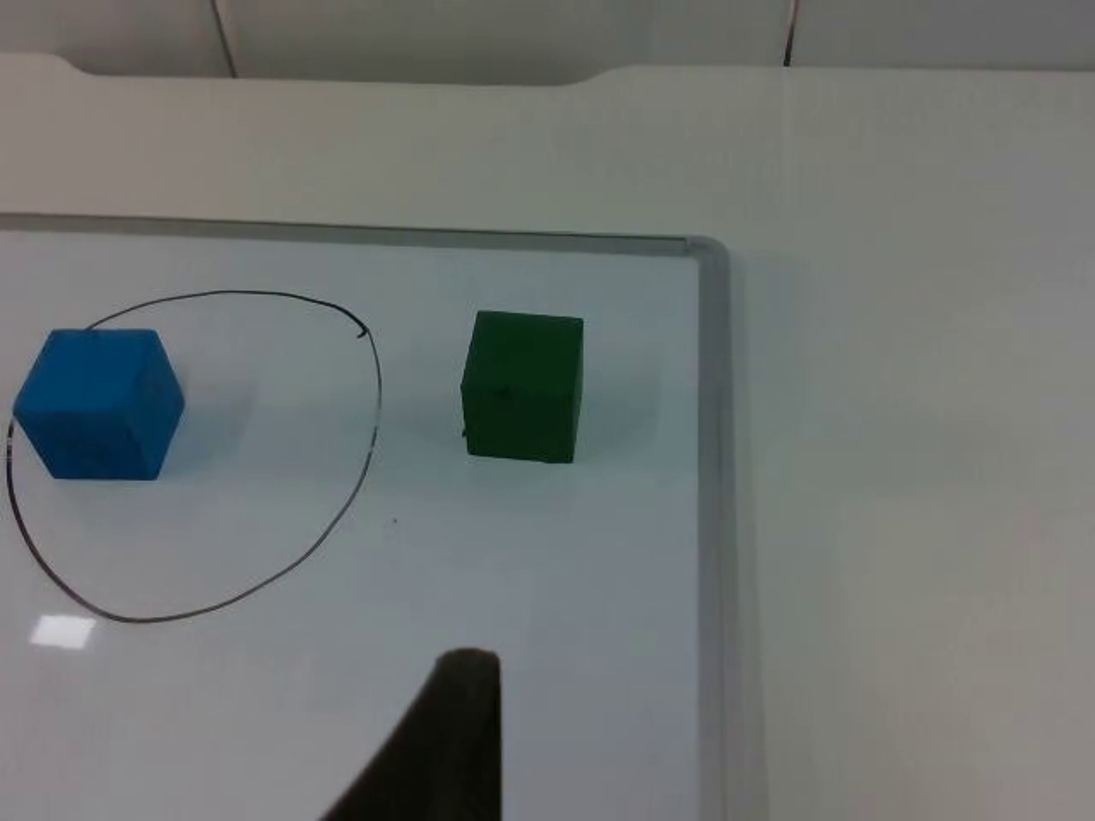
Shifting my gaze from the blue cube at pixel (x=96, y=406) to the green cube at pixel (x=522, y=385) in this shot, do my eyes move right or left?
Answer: right
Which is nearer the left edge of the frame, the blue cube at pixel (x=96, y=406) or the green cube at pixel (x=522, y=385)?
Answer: the blue cube
